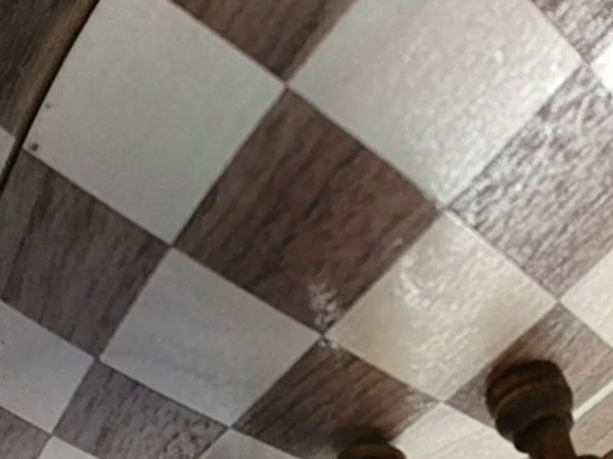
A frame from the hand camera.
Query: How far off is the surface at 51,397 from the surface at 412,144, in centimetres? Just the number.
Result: 8.6
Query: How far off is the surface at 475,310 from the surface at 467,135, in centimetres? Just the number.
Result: 3.2
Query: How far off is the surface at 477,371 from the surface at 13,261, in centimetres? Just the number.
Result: 8.7
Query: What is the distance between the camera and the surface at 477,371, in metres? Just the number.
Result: 0.093
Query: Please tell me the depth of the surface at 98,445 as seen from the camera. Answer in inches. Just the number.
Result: 4.1
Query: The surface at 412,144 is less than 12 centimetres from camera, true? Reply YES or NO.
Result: YES
